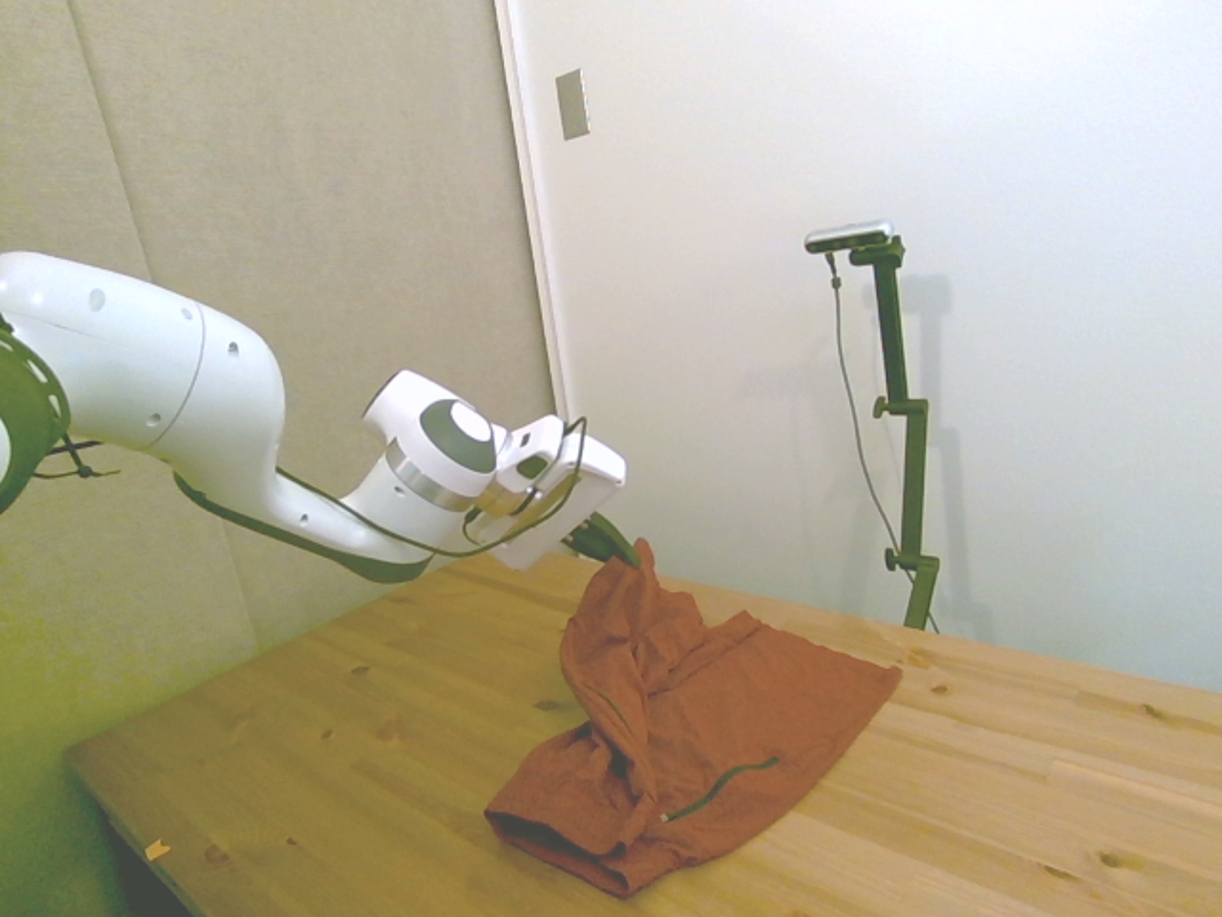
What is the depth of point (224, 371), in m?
0.49
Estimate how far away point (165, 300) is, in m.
0.48
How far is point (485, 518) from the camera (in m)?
0.85
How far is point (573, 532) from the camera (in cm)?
85.0
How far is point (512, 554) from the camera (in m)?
0.87
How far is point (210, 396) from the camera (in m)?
0.49
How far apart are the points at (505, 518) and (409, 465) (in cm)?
19.1
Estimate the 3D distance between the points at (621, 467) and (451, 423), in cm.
20.0
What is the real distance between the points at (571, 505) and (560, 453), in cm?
7.2
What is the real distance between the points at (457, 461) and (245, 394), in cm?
20.0
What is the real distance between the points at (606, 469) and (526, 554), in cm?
16.6
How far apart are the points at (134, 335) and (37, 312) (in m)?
0.05
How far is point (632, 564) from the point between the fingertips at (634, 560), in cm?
1.2
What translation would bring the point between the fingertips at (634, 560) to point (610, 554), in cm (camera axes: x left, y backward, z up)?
2.9, 1.8, 0.9
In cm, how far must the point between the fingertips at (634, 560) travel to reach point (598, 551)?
4.9
